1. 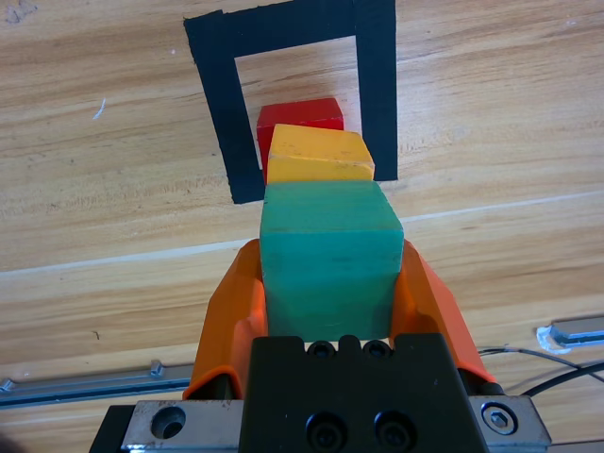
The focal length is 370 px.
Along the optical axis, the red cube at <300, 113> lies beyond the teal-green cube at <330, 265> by 7.0 cm.
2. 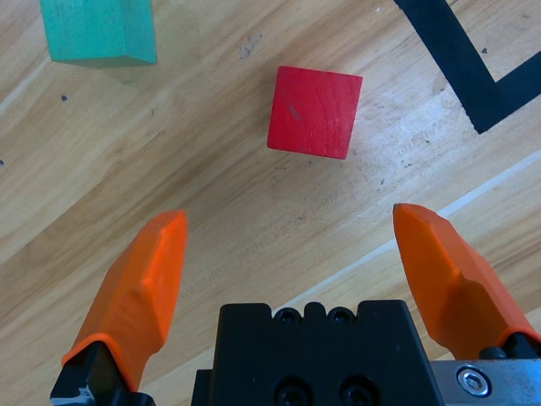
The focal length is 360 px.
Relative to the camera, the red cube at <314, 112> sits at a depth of 17.1 cm.
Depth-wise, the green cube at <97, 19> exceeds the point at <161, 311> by 5.7 cm.
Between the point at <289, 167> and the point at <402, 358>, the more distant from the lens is the point at <289, 167>.
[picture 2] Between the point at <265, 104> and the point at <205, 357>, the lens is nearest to the point at <265, 104>.
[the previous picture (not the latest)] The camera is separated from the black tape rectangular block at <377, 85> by 19.7 cm.
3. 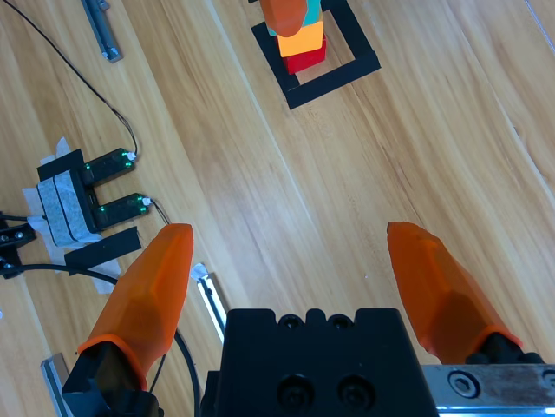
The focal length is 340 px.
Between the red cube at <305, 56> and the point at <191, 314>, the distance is 28.4 cm.
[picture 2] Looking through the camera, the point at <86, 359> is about 8.1 cm away.
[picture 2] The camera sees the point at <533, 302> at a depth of 22.8 cm.
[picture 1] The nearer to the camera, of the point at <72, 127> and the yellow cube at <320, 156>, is the yellow cube at <320, 156>.
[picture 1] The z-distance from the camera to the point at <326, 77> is 19.4 cm.
